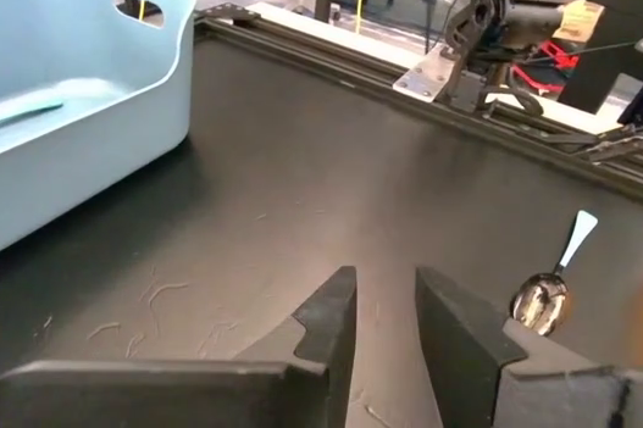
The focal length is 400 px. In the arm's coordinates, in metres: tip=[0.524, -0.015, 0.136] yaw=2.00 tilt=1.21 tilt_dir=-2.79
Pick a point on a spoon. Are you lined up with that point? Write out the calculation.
Spoon: pixel (548, 292)
Spot straight below the gripper: below the image
Gap right in the image ~ 0.160 m
Gap up in the image ~ 0.107 m
Image right, in the arm's axes = (cos(yaw), sin(yaw)) = (cos(2.00), sin(2.00)) = (-0.416, 0.909)
Image up, in the arm's axes = (-sin(yaw), cos(yaw)) = (-0.909, -0.416)
Move = gap right * image right + gap up * image up = 0.160 * (-0.416, 0.909) + 0.107 * (-0.909, -0.416) = (-0.164, 0.101) m
New position = tip + move = (0.524, -0.015) + (-0.164, 0.101) = (0.360, 0.086) m
Distance to move = sqrt((-0.164)**2 + 0.101**2) = 0.193 m
Lined up (within 0.02 m)? 0.193 >= 0.02, so no
